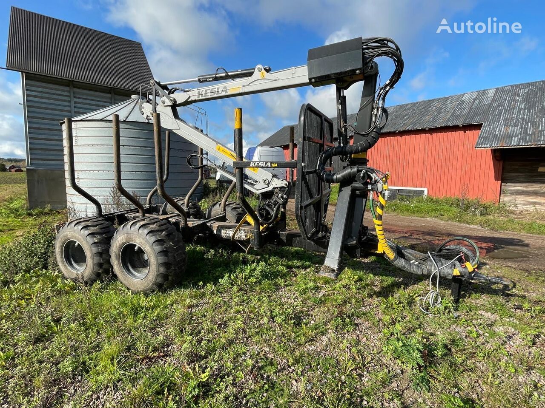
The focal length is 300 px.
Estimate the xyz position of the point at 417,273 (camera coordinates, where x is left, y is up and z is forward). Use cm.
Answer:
(-181, -86, 373)

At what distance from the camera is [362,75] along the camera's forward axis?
355 centimetres

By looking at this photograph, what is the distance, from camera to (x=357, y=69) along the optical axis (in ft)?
11.2

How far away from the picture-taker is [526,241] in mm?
7707

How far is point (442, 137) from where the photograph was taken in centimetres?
1452

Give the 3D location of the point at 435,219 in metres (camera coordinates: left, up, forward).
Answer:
(-5.97, -0.57, 10.96)

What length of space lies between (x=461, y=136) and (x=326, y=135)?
1245 cm

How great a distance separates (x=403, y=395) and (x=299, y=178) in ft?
7.29

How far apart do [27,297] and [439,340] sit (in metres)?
4.88

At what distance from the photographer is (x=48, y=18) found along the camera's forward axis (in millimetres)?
14539

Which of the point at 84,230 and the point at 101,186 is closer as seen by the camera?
the point at 84,230

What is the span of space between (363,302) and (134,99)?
8.71 m

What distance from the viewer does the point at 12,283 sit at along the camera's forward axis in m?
4.21

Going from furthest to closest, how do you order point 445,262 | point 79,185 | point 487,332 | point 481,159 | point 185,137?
point 481,159, point 79,185, point 185,137, point 445,262, point 487,332

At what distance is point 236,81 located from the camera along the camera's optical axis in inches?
183

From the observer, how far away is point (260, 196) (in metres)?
5.09

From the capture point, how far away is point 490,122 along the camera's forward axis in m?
12.7

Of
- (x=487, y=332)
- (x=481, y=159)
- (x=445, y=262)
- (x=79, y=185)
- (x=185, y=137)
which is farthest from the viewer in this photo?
(x=481, y=159)

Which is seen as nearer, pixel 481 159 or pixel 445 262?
pixel 445 262

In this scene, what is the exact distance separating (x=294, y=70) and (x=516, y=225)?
32.5 ft

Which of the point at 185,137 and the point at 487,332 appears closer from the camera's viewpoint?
the point at 487,332

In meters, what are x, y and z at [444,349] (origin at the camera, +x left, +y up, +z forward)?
(-1.62, -1.38, 2.82)

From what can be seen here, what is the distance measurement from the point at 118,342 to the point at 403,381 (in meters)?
2.60
